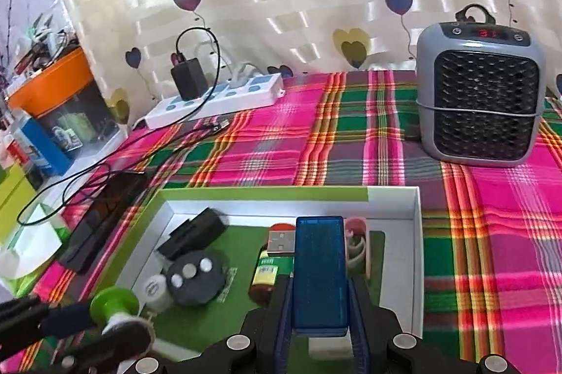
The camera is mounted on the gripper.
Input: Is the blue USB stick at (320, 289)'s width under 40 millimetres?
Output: Yes
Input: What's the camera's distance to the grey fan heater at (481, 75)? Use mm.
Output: Approx. 195 millimetres
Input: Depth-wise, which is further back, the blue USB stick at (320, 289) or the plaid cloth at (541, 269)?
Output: The plaid cloth
